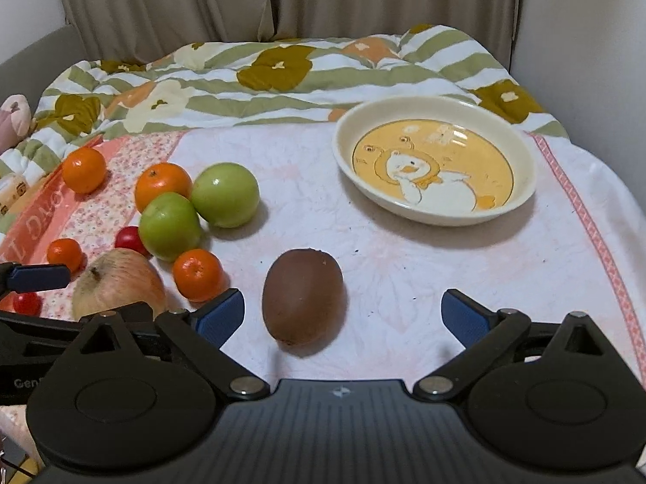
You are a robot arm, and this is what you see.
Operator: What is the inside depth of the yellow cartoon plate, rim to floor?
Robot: 3.0cm.
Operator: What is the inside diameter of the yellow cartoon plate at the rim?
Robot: 19.1cm.
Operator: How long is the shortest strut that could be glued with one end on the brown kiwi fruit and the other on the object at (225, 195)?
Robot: 5.9cm.
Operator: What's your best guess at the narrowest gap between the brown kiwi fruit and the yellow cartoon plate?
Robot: 5.9cm.
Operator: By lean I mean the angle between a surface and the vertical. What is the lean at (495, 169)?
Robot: 86°.
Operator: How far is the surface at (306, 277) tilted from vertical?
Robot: 84°.
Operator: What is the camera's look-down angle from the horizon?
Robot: 51°.
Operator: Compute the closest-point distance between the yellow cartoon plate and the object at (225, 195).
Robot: 6.9cm.
